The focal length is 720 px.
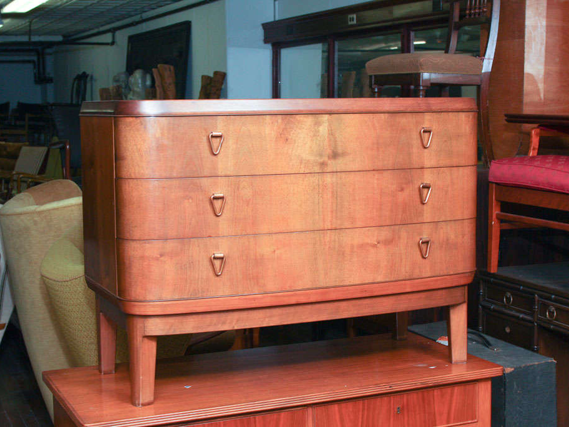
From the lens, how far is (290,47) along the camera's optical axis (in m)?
8.04

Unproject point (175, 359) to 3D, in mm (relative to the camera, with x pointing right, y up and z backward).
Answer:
(-346, -465, -2275)

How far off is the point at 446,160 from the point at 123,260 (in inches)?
37.1

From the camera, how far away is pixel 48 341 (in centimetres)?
273

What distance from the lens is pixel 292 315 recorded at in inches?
74.9

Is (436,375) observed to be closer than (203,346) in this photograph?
Yes

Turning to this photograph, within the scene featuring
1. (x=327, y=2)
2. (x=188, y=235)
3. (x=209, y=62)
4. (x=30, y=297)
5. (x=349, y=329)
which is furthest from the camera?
(x=209, y=62)

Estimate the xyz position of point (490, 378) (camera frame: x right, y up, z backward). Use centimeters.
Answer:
(63, -51, -219)

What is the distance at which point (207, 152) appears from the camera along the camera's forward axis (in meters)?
1.78

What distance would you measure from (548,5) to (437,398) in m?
2.43

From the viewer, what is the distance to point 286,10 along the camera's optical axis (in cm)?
799

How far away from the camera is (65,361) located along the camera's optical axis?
275 centimetres

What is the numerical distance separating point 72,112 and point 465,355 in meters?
10.3

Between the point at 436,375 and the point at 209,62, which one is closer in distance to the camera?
the point at 436,375

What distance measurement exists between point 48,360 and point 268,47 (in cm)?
614

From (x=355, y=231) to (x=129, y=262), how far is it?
61 centimetres

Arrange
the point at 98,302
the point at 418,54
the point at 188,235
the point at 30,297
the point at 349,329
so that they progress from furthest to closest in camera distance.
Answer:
the point at 349,329 > the point at 418,54 > the point at 30,297 > the point at 98,302 > the point at 188,235

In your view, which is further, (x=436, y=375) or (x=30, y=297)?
(x=30, y=297)

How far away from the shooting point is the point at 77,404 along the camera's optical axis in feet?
6.32

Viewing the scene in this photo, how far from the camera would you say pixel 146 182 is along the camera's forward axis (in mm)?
1738

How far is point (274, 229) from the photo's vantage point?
1858 mm

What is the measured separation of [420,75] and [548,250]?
1.08 metres

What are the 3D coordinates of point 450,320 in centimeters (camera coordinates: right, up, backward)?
(50, -32, -217)
